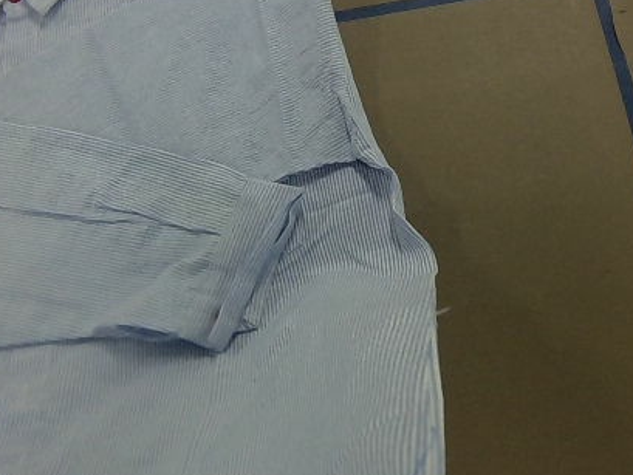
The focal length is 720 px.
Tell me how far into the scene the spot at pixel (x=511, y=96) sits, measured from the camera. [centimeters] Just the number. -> 47.8
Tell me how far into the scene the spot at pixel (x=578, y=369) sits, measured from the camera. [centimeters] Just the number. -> 41.5
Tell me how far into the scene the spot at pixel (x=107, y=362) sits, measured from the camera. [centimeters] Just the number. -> 46.7
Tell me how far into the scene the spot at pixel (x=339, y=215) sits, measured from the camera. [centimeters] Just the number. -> 46.6
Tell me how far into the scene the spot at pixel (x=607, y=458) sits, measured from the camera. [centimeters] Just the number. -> 39.7
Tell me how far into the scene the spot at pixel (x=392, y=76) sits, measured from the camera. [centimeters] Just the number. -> 50.0
